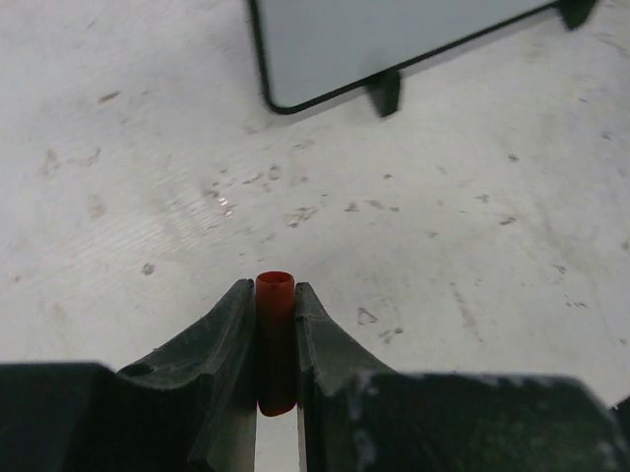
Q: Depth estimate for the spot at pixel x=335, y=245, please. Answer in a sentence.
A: The spot at pixel x=335, y=245 lies at roughly 281 millimeters from the camera.
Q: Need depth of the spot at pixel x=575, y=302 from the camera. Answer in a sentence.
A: The spot at pixel x=575, y=302 has a depth from the camera of 313 millimeters.
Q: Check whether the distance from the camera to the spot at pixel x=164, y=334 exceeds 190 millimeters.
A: Yes.
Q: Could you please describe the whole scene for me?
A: A dark gripper reaches in from the bottom of the view, with a red cylindrical object held between its fingers. Beyond it is a pale, worn surface scattered with dark marks and scuffs. At the top, part of a light grey panel with a dark edge and dark supports can be seen.
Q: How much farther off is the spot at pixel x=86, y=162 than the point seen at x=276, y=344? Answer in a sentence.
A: Relative to the camera, the spot at pixel x=86, y=162 is deeper than the point seen at x=276, y=344 by 137 millimeters.
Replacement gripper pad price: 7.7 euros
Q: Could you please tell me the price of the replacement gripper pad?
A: 7.7 euros
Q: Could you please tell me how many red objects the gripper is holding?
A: The gripper is holding one red object.
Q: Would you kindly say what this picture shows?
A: It shows a dark gripper holding a red cylindrical object above a pale, marked surface, with part of a grey, dark-edged panel at the top.
